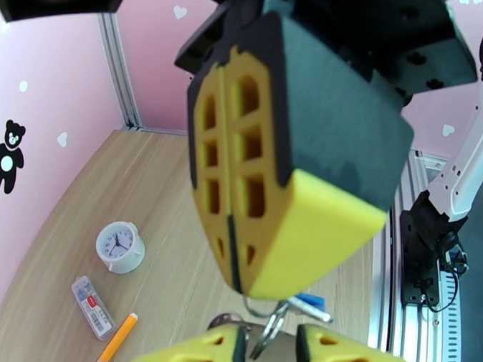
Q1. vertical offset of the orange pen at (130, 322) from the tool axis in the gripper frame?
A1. Down 28.2 cm.

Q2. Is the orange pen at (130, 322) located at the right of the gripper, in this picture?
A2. No.

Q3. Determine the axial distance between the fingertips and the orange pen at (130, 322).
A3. Around 19.5 cm.

